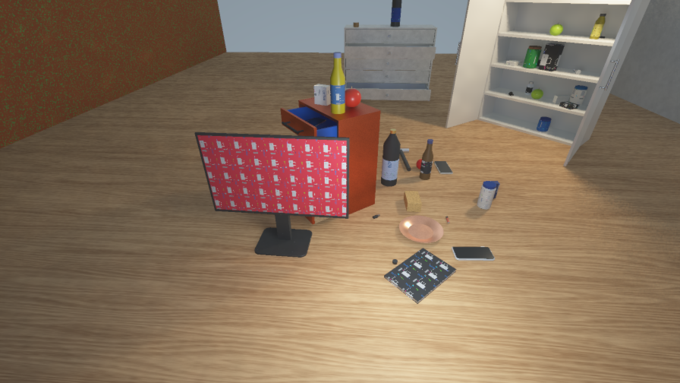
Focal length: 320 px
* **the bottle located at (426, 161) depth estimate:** 5.7 feet
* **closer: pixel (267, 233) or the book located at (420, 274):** The book located at (420, 274)
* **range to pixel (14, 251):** 4.4 feet
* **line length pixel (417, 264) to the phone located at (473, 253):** 0.8 feet
